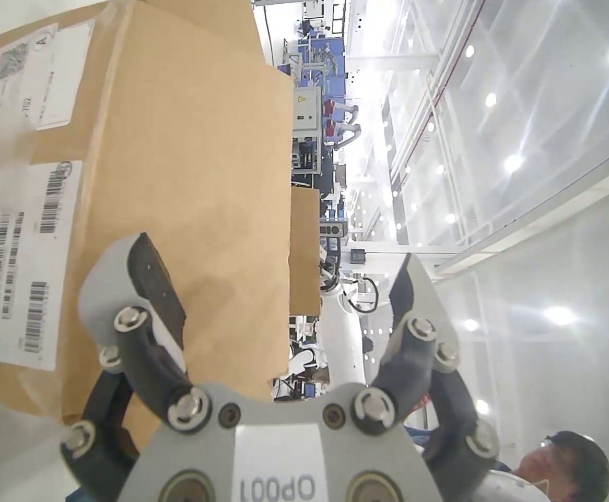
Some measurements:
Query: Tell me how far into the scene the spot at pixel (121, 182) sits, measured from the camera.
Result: Approx. 131 millimeters.
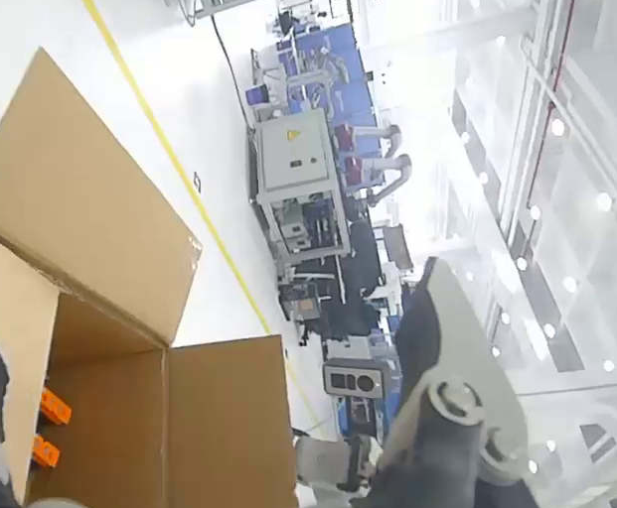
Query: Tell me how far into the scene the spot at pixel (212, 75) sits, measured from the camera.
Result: Approx. 4261 millimeters.
